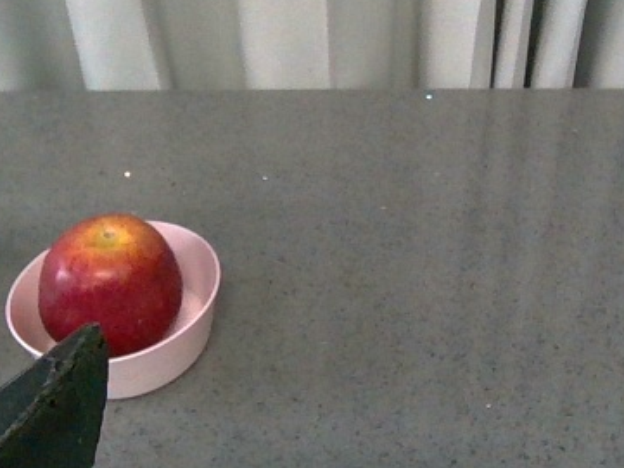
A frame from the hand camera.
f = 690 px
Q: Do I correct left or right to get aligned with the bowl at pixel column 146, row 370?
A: Pretty sure it's left.
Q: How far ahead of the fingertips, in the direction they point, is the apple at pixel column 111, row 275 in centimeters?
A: Roughly 21.6 centimeters ahead of the tips.
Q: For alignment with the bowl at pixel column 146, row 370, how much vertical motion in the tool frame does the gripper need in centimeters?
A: Shift 19.7 centimeters down to line up.
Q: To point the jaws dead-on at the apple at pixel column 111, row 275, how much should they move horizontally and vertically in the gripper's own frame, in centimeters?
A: The in-plane displacement from the gripper axis to the apple at pixel column 111, row 275 amounts to 12.8 centimeters left and 15.2 centimeters down.
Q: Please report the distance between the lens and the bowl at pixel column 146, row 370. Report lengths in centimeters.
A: The camera is 36.5 centimeters from the bowl at pixel column 146, row 370.
